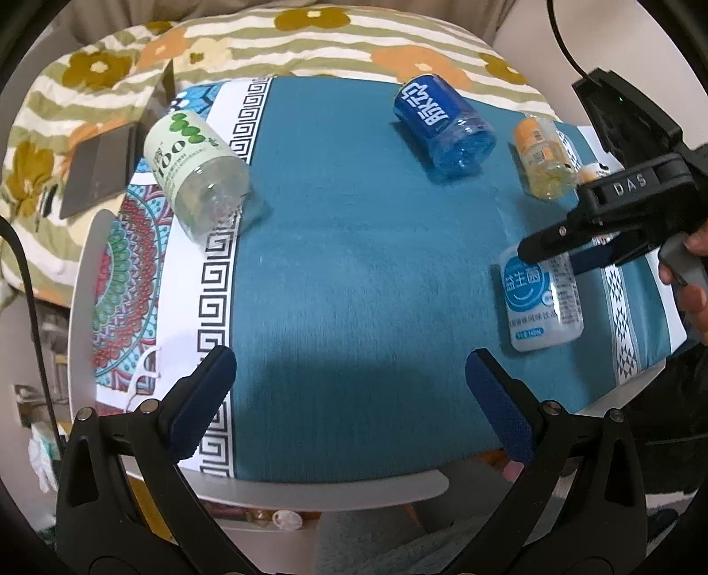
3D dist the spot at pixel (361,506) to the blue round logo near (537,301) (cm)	17.3
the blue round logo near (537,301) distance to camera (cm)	15.5
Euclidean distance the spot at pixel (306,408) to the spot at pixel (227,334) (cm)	7.3
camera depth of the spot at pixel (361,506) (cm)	11.3
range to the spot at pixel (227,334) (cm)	16.9
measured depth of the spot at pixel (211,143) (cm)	15.3
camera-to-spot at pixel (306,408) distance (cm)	16.0
